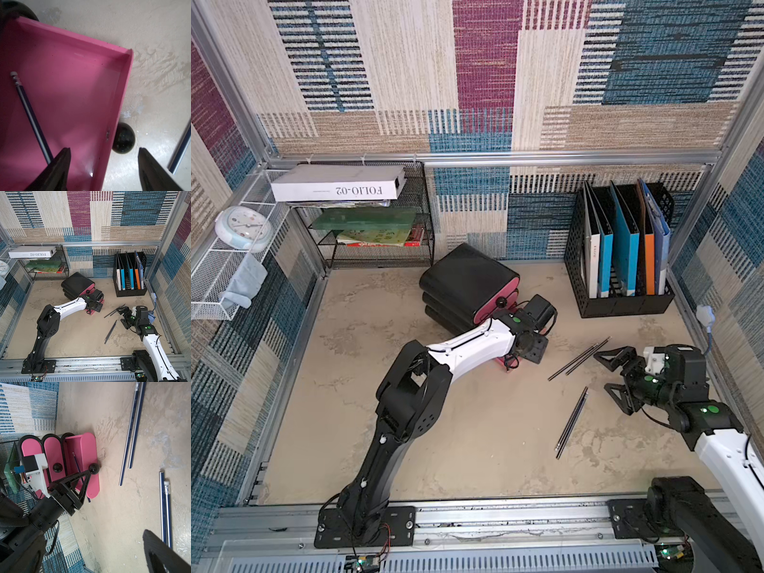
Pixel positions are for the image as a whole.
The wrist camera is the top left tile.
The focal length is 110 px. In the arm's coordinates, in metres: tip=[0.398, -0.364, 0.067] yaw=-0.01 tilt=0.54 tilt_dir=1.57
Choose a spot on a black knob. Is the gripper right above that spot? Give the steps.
Black knob: at (123, 139)
Going straight down, the gripper lands at: (106, 149)
Offset right in the image: about 0.019 m
Offset up in the image: about 0.005 m
Image right, in the arm's axes = (cos(yaw), sin(yaw)) = (cos(-0.01), sin(-0.01)) = (1.000, -0.010)
Image up, in the arm's axes = (-sin(yaw), cos(yaw)) = (0.010, 1.000)
Move = offset right * image right + offset up * image up = 0.019 * (1.000, -0.010) + 0.005 * (0.010, 1.000) = (0.019, 0.005) m
New position = tip + move = (0.398, -0.364) + (0.019, 0.005) = (0.417, -0.359) m
Length of the move = sqrt(0.019^2 + 0.005^2) = 0.01965 m
Lined up (within 0.02 m)? 0.01965 < 0.02, so yes
